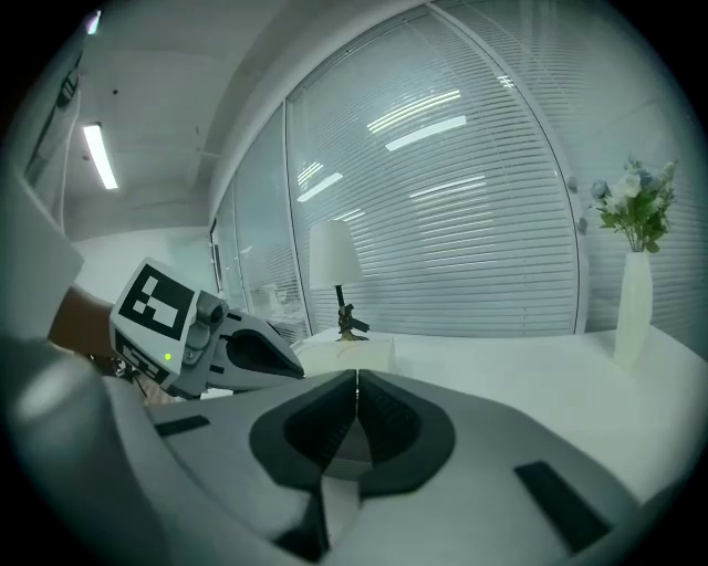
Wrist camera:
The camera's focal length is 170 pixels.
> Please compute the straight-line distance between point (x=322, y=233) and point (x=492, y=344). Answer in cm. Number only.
53.2
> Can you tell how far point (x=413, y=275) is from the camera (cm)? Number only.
51.4
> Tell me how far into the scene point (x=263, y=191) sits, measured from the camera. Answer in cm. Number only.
101.2
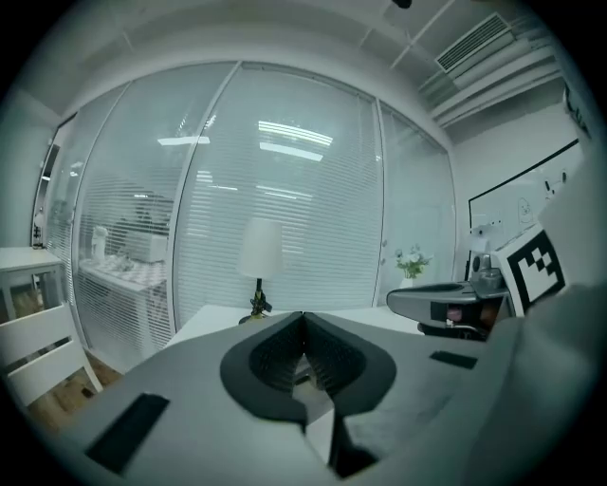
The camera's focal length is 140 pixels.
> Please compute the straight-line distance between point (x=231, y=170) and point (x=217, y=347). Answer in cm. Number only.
72.5
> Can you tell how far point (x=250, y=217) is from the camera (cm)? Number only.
61.7
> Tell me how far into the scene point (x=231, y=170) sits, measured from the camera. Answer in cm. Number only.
58.9
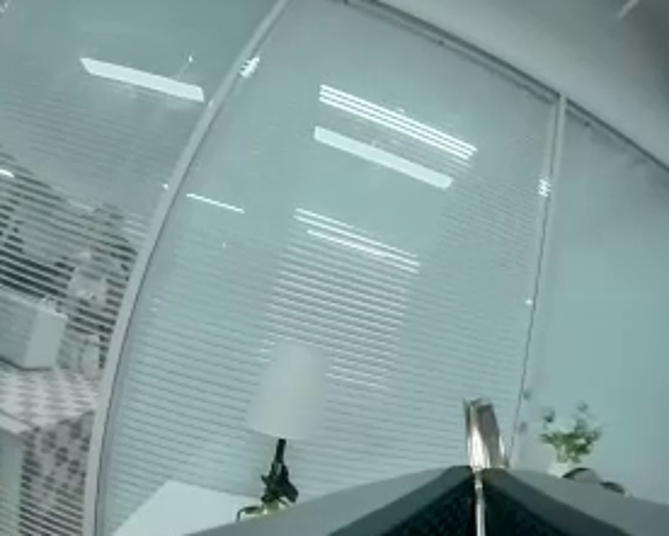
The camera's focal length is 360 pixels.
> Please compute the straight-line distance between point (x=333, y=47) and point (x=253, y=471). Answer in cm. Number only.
124.1
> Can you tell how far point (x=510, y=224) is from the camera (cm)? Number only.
105.7
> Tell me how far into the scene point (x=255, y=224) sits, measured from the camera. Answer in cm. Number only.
99.3
